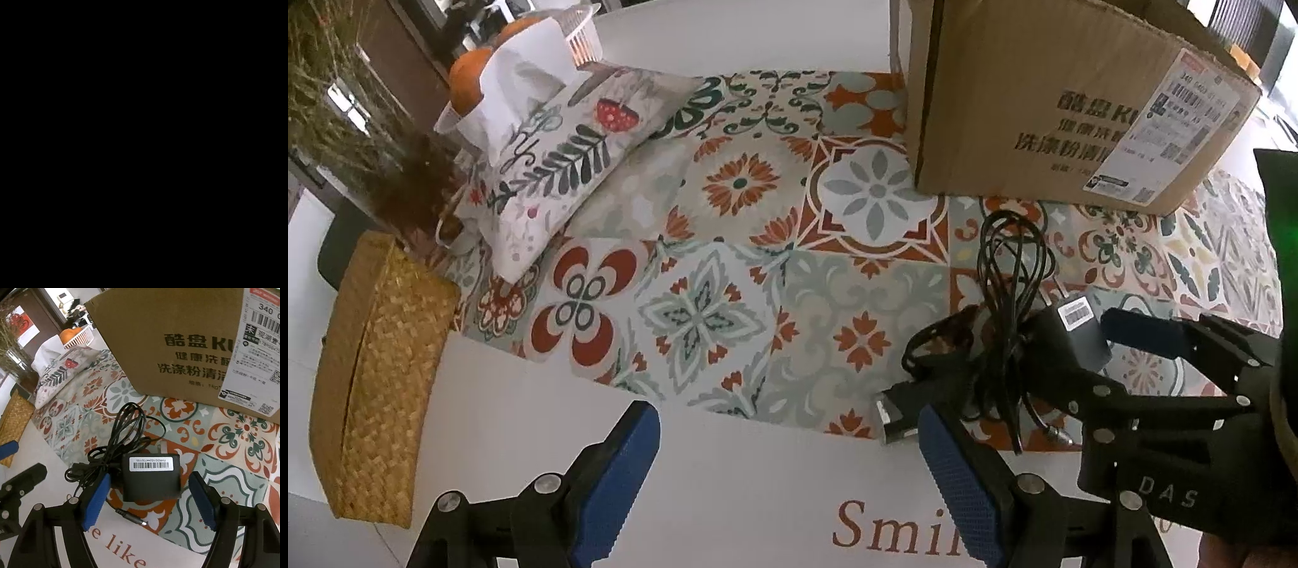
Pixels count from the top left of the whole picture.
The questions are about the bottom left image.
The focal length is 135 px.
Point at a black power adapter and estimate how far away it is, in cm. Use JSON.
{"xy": [150, 477], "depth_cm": 10.8}
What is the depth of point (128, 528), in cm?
12.6
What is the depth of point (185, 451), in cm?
14.4
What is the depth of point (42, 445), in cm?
23.5
